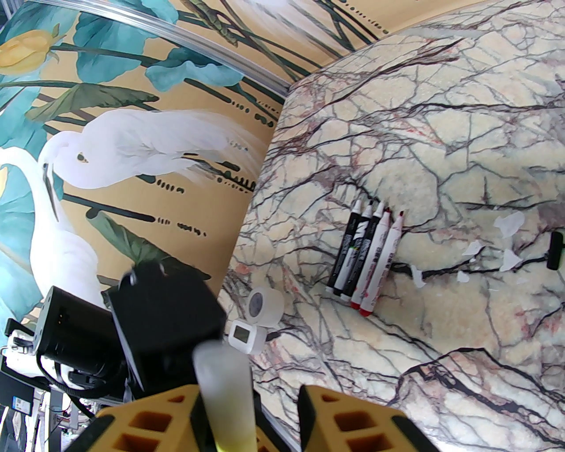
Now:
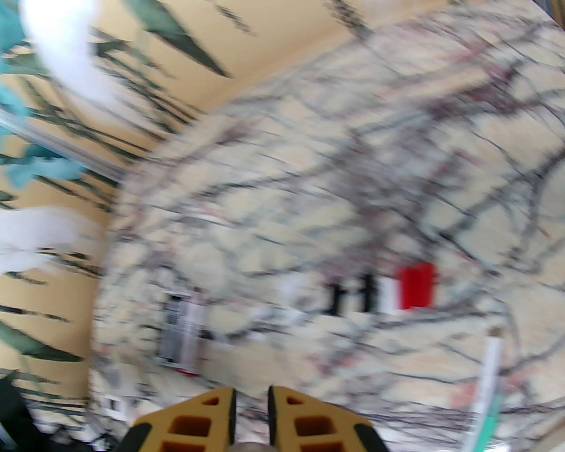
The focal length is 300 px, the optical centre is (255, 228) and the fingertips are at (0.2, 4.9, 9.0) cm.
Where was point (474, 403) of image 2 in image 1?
out of view
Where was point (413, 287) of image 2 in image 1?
out of view
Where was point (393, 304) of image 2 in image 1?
out of view
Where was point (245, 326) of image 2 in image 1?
[448, 262]
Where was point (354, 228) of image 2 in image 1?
out of view
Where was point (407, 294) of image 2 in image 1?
out of view
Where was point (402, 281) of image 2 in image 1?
out of view
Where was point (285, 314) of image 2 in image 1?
[499, 257]
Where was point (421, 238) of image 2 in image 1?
out of view
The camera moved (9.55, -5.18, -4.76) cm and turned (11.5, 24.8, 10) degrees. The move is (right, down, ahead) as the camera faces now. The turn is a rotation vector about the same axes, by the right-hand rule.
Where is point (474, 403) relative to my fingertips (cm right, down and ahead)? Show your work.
In image 1: out of view, so can't triangulate
Estimated depth ~ 15.6 cm
Right of the camera ~ 18.5 cm
Down from the camera ~ 14.7 cm
From the fingertips = (right, down, depth) - fingertips = (18.5, 14.7, 15.6) - (0.2, 4.9, 9.0) = (18.3, 9.8, 6.6) cm
Would closing now pinch that exact spot? no
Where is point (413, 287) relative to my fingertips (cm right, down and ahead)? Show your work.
In image 1: out of view, so can't triangulate
Estimated depth ~ 22.4 cm
Right of the camera ~ 13.6 cm
Down from the camera ~ 5.0 cm
From the fingertips = (right, down, depth) - fingertips = (13.6, 5.0, 22.4) - (0.2, 4.9, 9.0) = (13.4, 0.1, 13.4) cm
Would closing now pinch that exact spot? no
